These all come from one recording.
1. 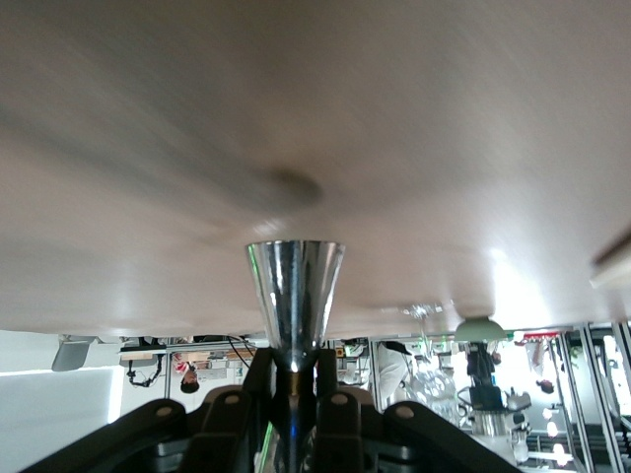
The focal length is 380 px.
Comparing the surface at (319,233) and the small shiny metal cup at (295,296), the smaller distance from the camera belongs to the small shiny metal cup at (295,296).
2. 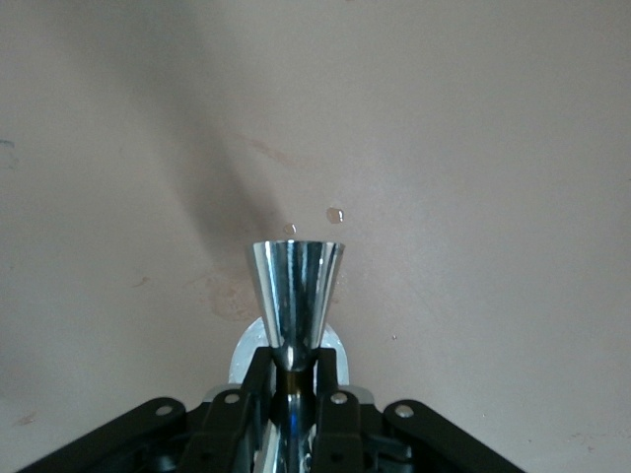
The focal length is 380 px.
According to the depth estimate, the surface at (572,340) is 16.9 inches from the camera.
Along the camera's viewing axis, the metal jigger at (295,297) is 5.4 inches out.
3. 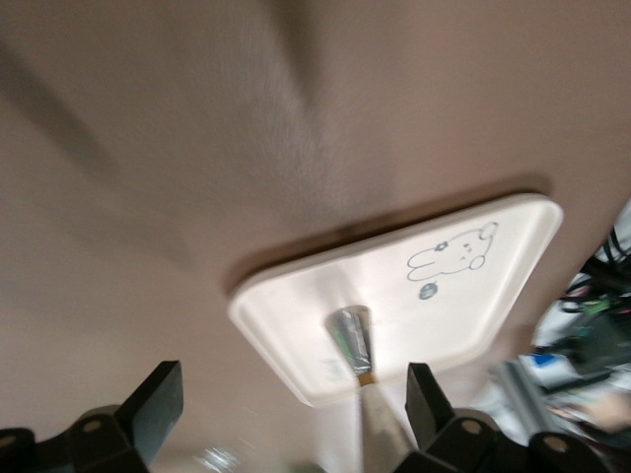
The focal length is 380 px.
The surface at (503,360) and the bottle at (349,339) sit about 15.2 inches from each other.
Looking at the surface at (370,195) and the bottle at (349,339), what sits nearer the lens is the surface at (370,195).
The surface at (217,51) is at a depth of 4.9 inches.
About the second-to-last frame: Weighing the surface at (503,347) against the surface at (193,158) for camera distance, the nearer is the surface at (193,158).
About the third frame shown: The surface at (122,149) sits 5.7 inches from the camera.
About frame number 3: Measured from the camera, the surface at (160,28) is 4.6 inches away.
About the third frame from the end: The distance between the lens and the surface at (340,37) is 3.2 inches.
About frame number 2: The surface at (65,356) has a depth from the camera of 15.8 inches.
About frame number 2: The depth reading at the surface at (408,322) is 16.1 inches.
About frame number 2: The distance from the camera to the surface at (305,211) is 14.0 inches.
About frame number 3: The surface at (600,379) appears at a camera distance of 24.9 inches.
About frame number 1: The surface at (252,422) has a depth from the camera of 4.6 inches.
